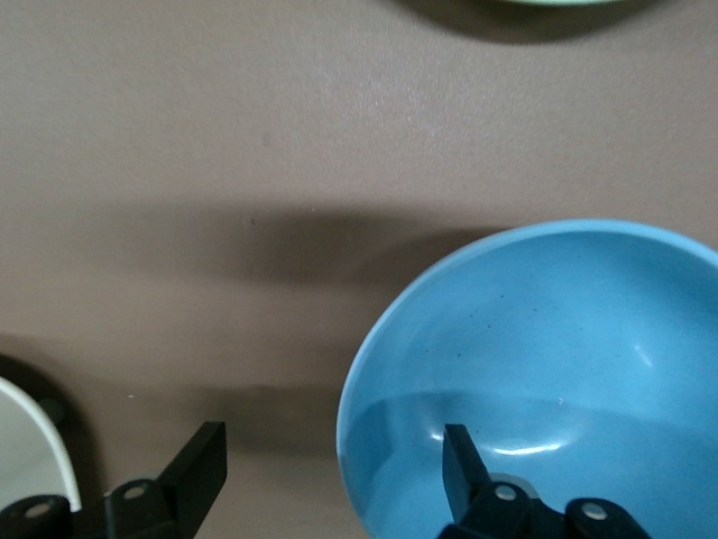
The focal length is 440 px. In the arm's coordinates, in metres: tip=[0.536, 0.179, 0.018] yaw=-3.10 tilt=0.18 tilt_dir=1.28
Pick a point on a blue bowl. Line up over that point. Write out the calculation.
Blue bowl: pixel (562, 337)
Going straight down, the gripper lands at: (341, 404)
Offset right in the image: about 0.087 m
Offset up in the image: about 0.034 m
Image right, in the arm's axes = (cos(yaw), sin(yaw)) = (cos(-3.10), sin(-3.10)) = (-0.999, -0.042)
Image up, in the arm's axes = (-sin(yaw), cos(yaw)) = (0.042, -0.999)
Move = offset right * image right + offset up * image up = 0.087 * (-0.999, -0.042) + 0.034 * (0.042, -0.999) = (-0.085, -0.038) m
New position = tip + move = (0.536, 0.179) + (-0.085, -0.038) = (0.451, 0.141) m
Distance to move = sqrt((-0.085)^2 + (-0.038)^2) = 0.093 m
Lined up before moving (within 0.02 m)? 0.093 >= 0.02, so no
